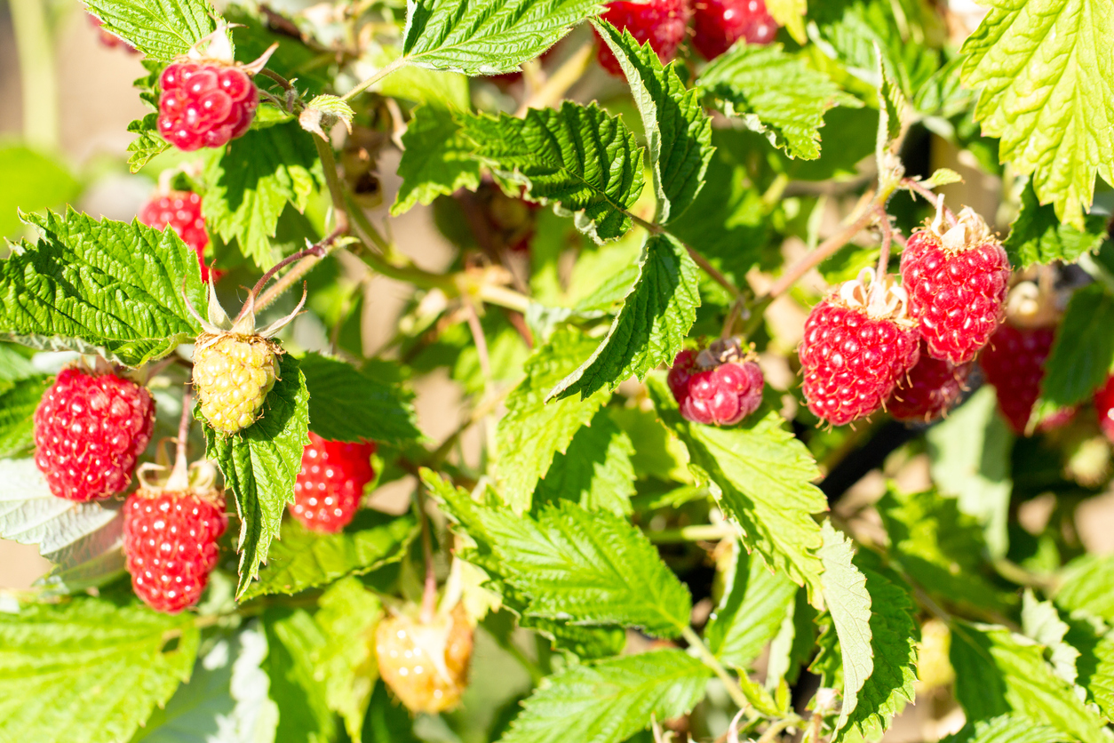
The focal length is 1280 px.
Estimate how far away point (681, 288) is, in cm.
20.8
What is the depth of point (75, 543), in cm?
23.4
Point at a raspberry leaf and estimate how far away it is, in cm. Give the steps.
Location: (571, 563)
Endpoints: (422, 479), (688, 612)
Span in pixels = √((688 - 422)² + (612 - 479)²) = 297 px
Real span ≈ 5.5 cm
Depth = focal length · real span / span in pixels = 1280 · 5.5 / 297 = 23.7 cm
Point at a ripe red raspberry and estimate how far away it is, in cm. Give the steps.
Location: (956, 286)
Endpoints: (956, 363), (959, 214)
Span in pixels = √((959 - 956)² + (363 - 214)²) = 149 px
Real span ≈ 2.4 cm
Depth = focal length · real span / span in pixels = 1280 · 2.4 / 149 = 20.6 cm
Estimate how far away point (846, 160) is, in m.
0.273
